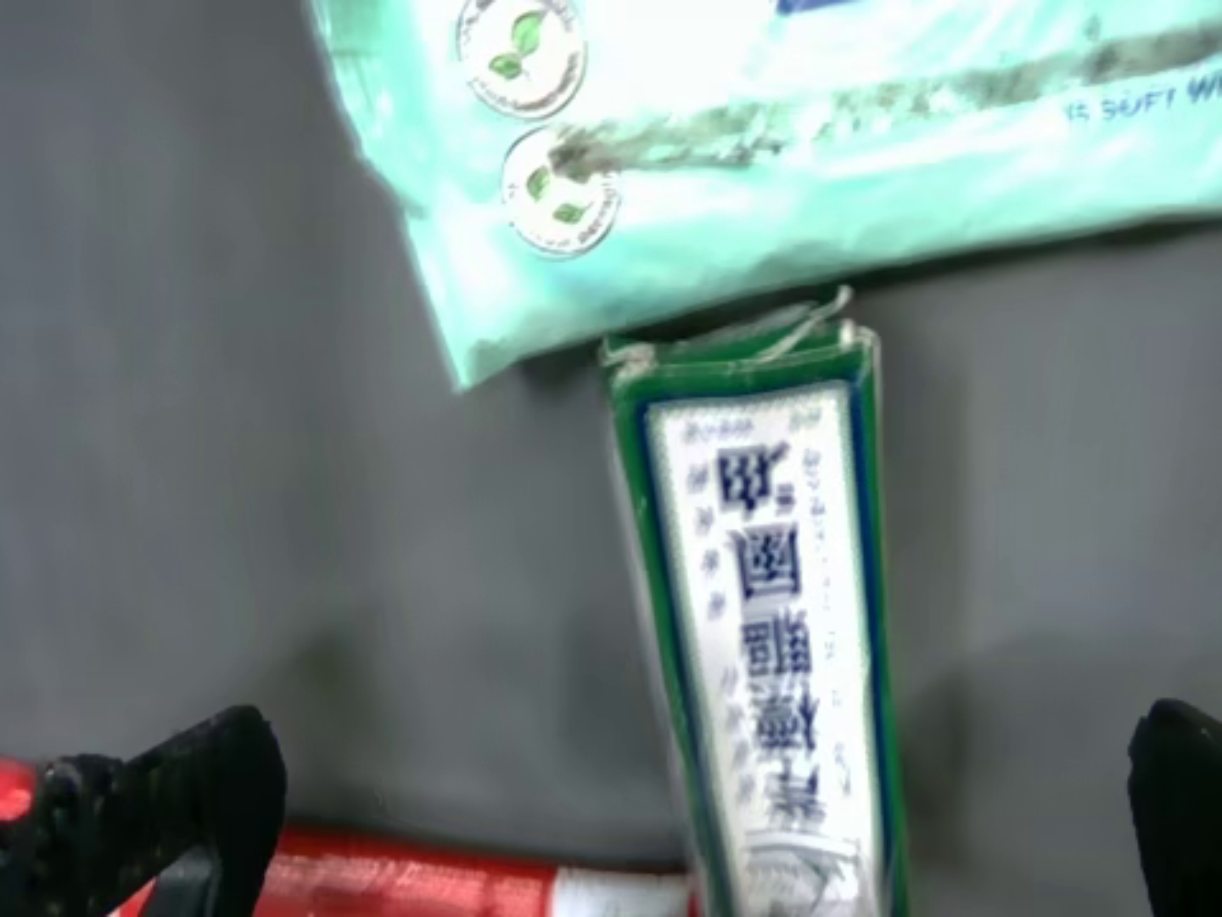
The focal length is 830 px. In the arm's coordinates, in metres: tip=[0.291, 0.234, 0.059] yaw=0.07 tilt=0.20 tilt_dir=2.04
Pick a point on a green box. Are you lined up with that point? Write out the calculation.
Green box: at (759, 640)
Spot straight below the gripper: (710, 691)
Error right in the image ≈ 0.007 m
Error up in the image ≈ 0.008 m
Image right, in the arm's axes = (cos(yaw), sin(yaw)) = (cos(0.07), sin(0.07)) = (0.998, 0.070)
Image up, in the arm's axes = (-sin(yaw), cos(yaw)) = (-0.070, 0.998)
Move = error right · image right + error up · image up = 0.007 · (0.998, 0.070) + 0.008 · (-0.070, 0.998) = (0.006, 0.008) m
New position = tip + move = (0.291, 0.234) + (0.006, 0.008) = (0.297, 0.242) m
Length of the move = √(0.006² + 0.008²) = 0.010 m
Lined up (within 0.02 m)? 0.010 < 0.02, so yes
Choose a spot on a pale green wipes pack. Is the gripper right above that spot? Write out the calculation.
Pale green wipes pack: at (912, 128)
Spot straight below the gripper: (710, 691)
Error right in the image ≈ 0.022 m
Error up in the image ≈ 0.069 m
Image right, in the arm's axes = (cos(yaw), sin(yaw)) = (cos(0.07), sin(0.07)) = (0.998, 0.070)
Image up, in the arm's axes = (-sin(yaw), cos(yaw)) = (-0.070, 0.998)
Move = error right · image right + error up · image up = 0.022 · (0.998, 0.070) + 0.069 · (-0.070, 0.998) = (0.017, 0.070) m
New position = tip + move = (0.291, 0.234) + (0.017, 0.070) = (0.308, 0.304) m
Length of the move = √(0.017² + 0.070²) = 0.072 m
Lined up (within 0.02 m)? 0.072 ≥ 0.02, so no
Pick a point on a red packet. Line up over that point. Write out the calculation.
Red packet: at (406, 877)
Spot straight below the gripper: (710, 691)
Error right in the image ≈ -0.057 m
Error up in the image ≈ -0.058 m
Image right, in the arm's axes = (cos(yaw), sin(yaw)) = (cos(0.07), sin(0.07)) = (0.998, 0.070)
Image up, in the arm's axes = (-sin(yaw), cos(yaw)) = (-0.070, 0.998)
Move = error right · image right + error up · image up = -0.057 · (0.998, 0.070) + (-0.058) · (-0.070, 0.998) = (-0.053, -0.062) m
New position = tip + move = (0.291, 0.234) + (-0.053, -0.062) = (0.238, 0.172) m
Length of the move = √((-0.053)² + (-0.062)²) = 0.082 m
Lined up already (within 0.02 m)? 0.082 ≥ 0.02, so no
